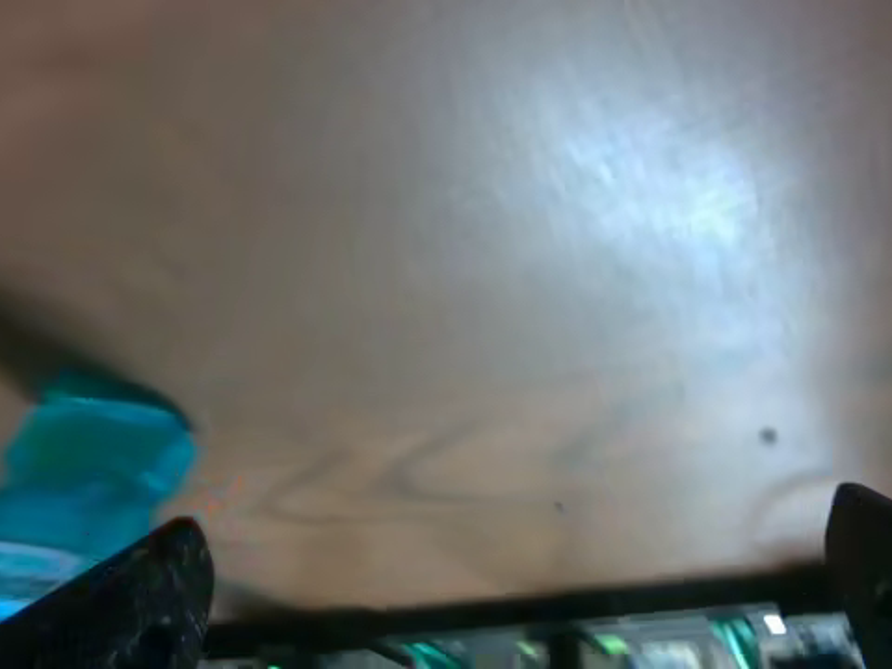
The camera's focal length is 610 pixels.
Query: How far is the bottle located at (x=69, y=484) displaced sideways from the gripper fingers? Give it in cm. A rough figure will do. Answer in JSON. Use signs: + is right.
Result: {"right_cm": -18}
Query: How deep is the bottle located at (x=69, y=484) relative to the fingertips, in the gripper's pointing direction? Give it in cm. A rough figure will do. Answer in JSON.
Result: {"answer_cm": 13}
